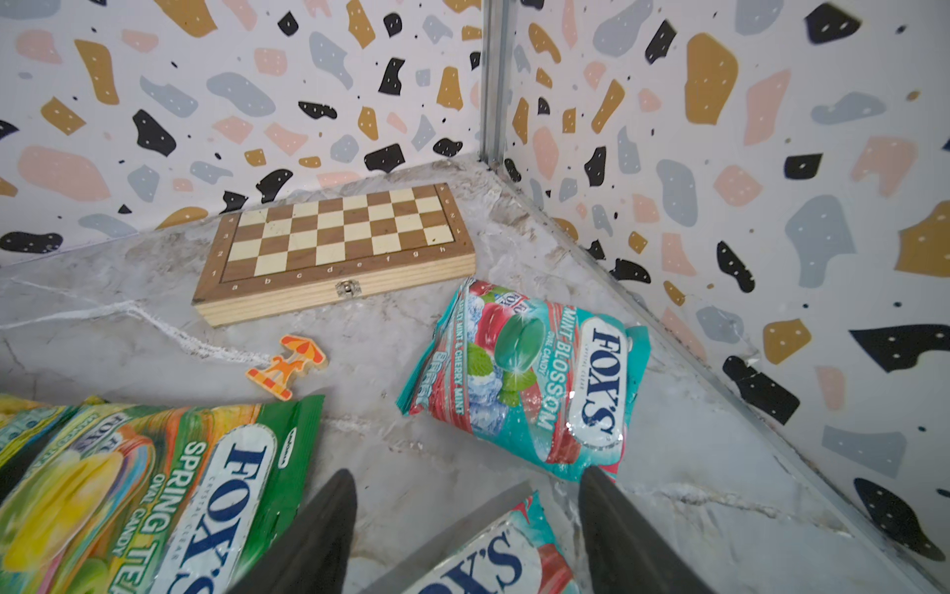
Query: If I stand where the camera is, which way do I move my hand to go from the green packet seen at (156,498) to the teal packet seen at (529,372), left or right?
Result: right
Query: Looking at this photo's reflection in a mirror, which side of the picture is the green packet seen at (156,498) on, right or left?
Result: right
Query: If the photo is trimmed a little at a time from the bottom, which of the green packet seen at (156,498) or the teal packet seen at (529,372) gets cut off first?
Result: the green packet
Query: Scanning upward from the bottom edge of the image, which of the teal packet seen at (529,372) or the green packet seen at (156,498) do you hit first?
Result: the green packet
